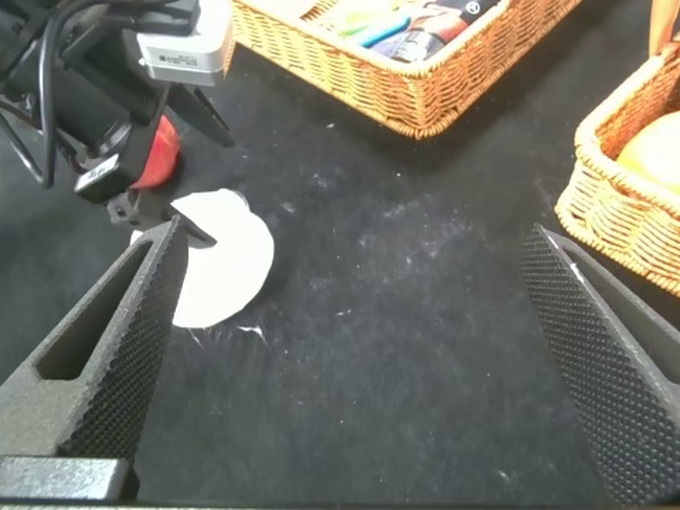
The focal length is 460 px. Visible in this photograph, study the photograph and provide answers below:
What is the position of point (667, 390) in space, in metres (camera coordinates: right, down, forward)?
(0.054, 0.022, 0.078)

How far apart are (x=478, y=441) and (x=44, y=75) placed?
0.292 meters

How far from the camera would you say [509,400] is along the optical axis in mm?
259

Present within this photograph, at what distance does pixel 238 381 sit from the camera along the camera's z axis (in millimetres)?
300

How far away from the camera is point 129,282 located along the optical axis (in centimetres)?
10.1

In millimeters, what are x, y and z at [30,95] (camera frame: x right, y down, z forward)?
(-168, -86, 241)

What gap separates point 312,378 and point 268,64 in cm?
33.2

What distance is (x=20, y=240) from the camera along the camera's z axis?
419 millimetres

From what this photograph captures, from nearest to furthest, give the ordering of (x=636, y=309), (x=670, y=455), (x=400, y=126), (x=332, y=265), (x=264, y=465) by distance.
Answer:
(x=670, y=455)
(x=636, y=309)
(x=264, y=465)
(x=332, y=265)
(x=400, y=126)

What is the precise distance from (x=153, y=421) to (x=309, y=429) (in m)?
0.108

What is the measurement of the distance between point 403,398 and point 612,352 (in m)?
0.196

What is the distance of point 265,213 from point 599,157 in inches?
9.16

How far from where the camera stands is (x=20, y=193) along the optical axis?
1.497ft

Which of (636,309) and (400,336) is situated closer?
(636,309)

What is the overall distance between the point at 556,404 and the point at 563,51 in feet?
0.953

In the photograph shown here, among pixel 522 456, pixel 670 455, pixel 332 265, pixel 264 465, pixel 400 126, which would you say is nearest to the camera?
pixel 670 455

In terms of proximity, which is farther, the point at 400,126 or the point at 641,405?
the point at 400,126

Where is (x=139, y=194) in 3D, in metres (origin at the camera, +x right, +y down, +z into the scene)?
(-0.121, -0.036, 0.273)

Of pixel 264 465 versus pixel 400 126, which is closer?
pixel 264 465

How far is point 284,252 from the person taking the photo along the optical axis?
1.134 ft

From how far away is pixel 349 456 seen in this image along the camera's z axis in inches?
10.32

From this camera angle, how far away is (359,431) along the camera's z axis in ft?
0.881

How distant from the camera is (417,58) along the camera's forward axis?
34.3 cm
